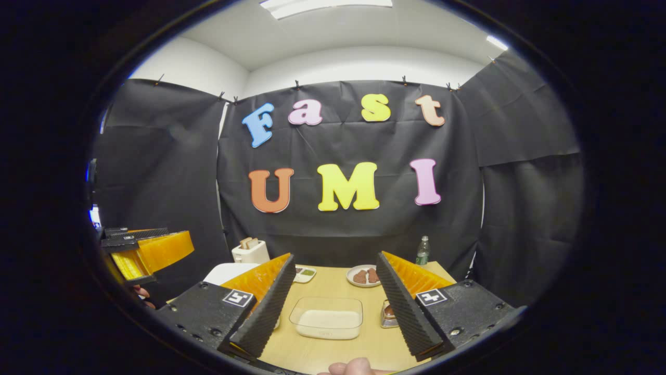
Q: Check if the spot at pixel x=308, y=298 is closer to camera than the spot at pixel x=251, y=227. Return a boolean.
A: true
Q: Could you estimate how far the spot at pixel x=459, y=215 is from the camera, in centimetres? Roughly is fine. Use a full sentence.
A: Along the camera's viewing axis, the spot at pixel x=459, y=215 is 85 cm out.
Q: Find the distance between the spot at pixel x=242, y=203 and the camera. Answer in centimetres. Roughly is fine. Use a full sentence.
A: From the lens, the spot at pixel x=242, y=203 is about 101 cm away.
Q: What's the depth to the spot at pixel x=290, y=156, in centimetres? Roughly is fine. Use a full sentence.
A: Relative to the camera, the spot at pixel x=290, y=156 sits at a depth of 104 cm.
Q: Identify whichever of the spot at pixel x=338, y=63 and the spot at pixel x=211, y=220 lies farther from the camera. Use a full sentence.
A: Between the spot at pixel x=338, y=63 and the spot at pixel x=211, y=220, the greater distance from the camera belongs to the spot at pixel x=338, y=63.
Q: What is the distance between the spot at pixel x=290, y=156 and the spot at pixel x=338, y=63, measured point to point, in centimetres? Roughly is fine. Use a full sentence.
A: The spot at pixel x=290, y=156 and the spot at pixel x=338, y=63 sit about 122 cm from each other.
